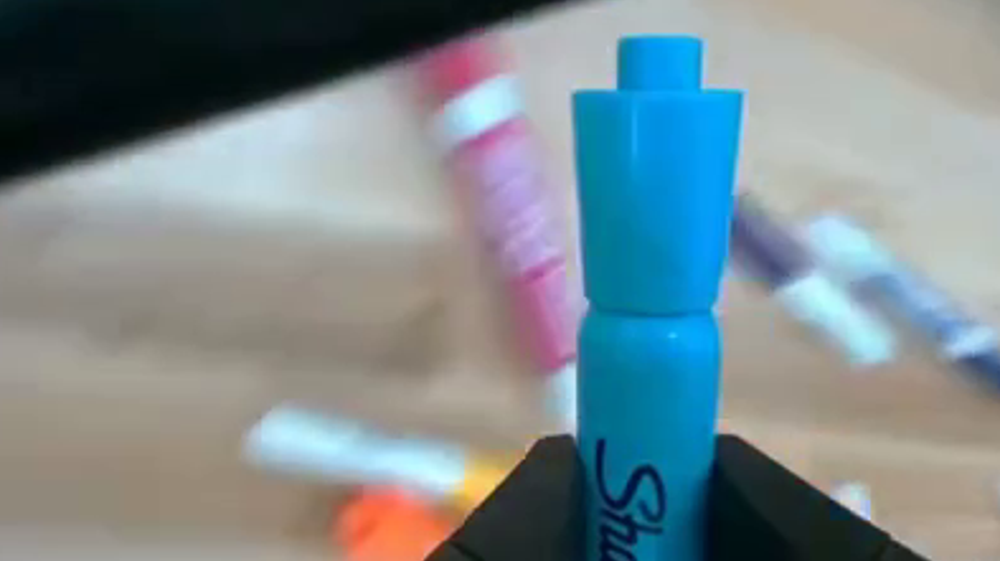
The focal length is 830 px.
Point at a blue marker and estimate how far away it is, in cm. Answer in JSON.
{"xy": [656, 354], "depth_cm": 8.8}
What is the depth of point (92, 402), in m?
0.181
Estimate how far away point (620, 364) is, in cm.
8.9
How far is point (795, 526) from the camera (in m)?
0.078
